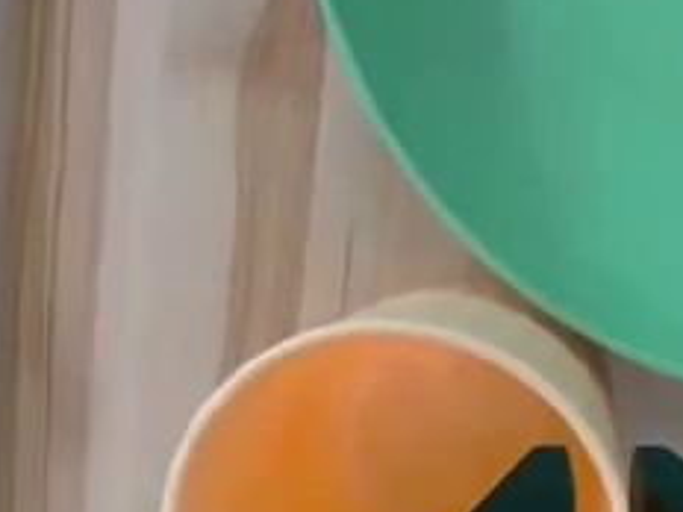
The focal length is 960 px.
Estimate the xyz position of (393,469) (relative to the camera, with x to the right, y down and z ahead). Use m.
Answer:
(0.013, 0.052, 0.231)

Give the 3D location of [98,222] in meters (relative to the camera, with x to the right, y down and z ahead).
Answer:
(-0.064, -0.008, 0.276)

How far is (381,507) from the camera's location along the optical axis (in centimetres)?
23.1

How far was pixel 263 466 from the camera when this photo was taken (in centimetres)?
19.7

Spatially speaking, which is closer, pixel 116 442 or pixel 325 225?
pixel 325 225

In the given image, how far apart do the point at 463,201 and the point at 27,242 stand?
0.431 feet

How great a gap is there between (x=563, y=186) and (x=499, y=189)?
0.02 meters

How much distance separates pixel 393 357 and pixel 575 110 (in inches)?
2.96

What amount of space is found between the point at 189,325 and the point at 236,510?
0.307ft

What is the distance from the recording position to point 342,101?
0.836 ft

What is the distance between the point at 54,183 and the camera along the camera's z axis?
27.9 centimetres

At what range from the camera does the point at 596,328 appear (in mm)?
203

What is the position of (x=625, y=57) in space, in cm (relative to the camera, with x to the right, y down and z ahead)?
(7.0, -4.9, 23.0)

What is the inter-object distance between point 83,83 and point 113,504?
0.12 metres

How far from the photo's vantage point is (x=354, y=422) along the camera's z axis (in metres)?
0.23

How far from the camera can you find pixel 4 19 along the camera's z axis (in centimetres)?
27.9

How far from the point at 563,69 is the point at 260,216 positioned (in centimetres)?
8.8

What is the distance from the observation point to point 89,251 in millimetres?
277

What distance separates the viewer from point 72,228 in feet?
0.91
